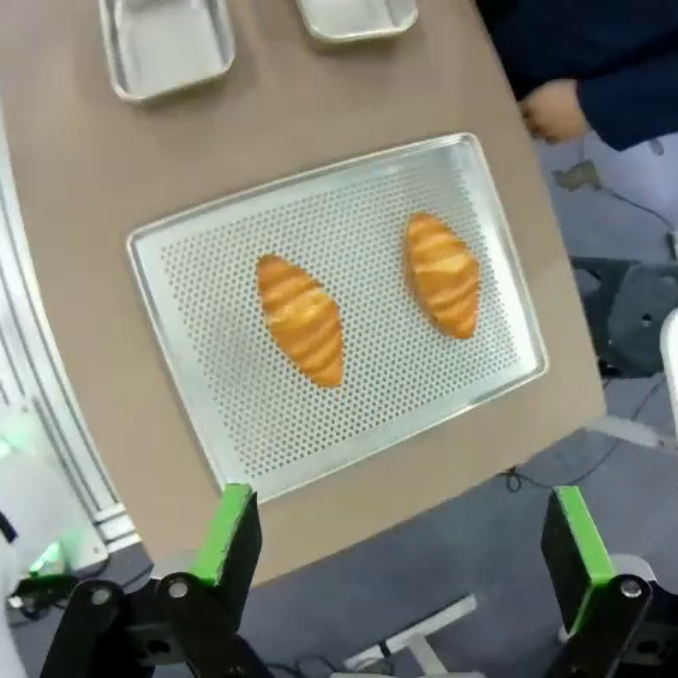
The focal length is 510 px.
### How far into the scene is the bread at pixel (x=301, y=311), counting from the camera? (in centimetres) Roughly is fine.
That's 48 cm.

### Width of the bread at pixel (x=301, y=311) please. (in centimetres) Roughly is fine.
Approximately 7 cm.

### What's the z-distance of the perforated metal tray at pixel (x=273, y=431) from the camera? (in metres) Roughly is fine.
Roughly 0.52 m from the viewpoint.

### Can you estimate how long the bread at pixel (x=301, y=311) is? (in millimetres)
I'd guess 130 mm.

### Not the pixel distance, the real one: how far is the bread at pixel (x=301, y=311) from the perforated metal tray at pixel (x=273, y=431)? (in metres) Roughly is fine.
About 0.13 m apart.

